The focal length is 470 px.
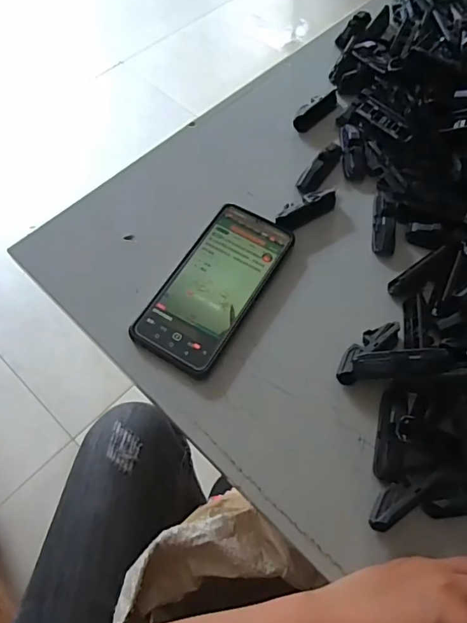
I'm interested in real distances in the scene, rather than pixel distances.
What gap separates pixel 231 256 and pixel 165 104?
3.554ft

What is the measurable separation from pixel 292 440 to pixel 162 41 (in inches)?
60.90

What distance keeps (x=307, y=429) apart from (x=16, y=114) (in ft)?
4.09

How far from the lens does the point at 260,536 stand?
39.7cm

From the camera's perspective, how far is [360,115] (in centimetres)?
51.9

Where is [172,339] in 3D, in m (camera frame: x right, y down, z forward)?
(-0.053, 0.024, 0.399)

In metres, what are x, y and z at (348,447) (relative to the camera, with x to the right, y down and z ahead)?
(0.093, 0.110, 0.376)

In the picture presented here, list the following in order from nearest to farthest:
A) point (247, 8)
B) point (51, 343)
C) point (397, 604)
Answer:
point (397, 604) → point (51, 343) → point (247, 8)

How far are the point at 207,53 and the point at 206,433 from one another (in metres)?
1.46

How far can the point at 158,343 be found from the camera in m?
0.40

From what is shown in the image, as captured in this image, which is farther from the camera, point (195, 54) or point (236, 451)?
point (195, 54)

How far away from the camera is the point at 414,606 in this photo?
0.929ft

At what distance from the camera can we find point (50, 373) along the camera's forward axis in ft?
3.28

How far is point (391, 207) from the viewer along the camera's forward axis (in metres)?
0.48

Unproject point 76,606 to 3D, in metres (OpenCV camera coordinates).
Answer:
(-0.147, 0.275, 0.432)

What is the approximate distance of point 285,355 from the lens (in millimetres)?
410

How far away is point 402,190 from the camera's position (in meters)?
0.48

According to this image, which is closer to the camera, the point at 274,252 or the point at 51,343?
the point at 274,252

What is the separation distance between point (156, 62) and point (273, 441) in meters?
1.43

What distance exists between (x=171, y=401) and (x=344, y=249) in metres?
0.23

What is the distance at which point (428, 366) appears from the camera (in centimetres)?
36.7

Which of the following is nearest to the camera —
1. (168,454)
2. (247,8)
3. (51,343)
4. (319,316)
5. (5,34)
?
(319,316)

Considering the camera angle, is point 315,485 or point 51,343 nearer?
point 315,485
